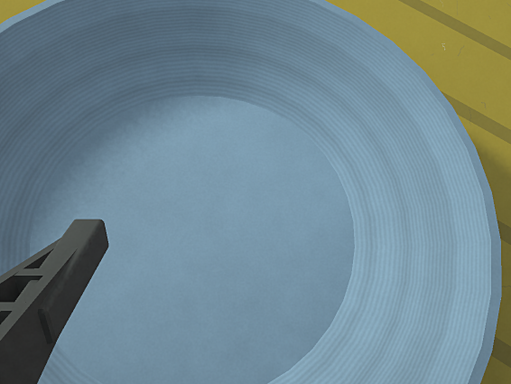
the spot at (95, 32) vertical offset from gripper line, tool frame (mm; count down as positive): -34
the plate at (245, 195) lateral side vs the fingertips: left
forward distance from the fingertips along the gripper's pointing direction to the plate (mm): 45
